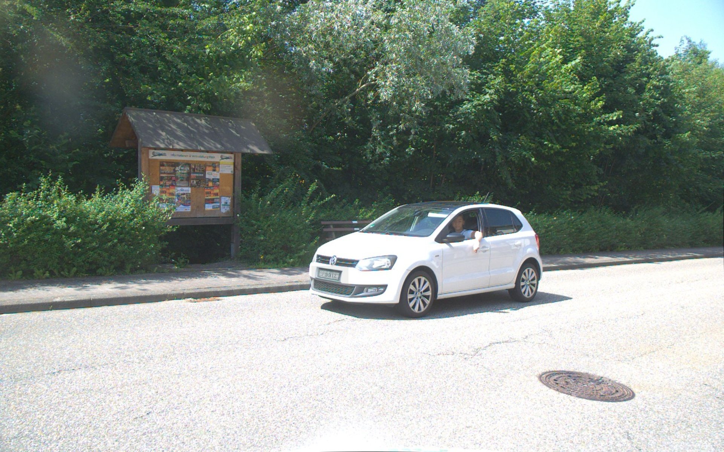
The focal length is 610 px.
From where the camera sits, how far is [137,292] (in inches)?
321

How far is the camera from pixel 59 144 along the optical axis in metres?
10.3

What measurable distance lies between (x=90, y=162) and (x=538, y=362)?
9.07 meters

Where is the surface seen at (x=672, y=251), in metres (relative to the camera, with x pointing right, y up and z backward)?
(10.60, -0.96, -21.24)

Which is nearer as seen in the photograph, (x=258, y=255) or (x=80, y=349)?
(x=80, y=349)

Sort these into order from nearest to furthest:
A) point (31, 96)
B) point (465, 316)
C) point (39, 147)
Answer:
point (465, 316), point (39, 147), point (31, 96)

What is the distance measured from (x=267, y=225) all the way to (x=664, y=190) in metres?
22.3

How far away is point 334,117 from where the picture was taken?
18006mm

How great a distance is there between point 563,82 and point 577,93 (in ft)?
6.97

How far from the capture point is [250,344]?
5.92 meters

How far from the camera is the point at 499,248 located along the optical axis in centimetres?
858

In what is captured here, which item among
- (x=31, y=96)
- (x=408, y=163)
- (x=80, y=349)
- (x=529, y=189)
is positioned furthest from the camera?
(x=529, y=189)

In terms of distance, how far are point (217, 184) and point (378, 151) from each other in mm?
5164

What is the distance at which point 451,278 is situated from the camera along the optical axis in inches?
317

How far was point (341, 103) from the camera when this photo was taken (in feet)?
52.3

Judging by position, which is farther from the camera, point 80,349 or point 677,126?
point 677,126

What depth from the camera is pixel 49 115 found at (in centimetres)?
1022

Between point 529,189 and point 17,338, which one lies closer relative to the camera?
point 17,338

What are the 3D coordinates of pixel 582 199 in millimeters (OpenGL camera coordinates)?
(7101, 717, -20202)

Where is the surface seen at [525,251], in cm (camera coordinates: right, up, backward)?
(238, -42, -919)

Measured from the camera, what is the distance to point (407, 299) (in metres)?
7.71

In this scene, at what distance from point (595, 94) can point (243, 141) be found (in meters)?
14.2

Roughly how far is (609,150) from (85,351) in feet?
61.4
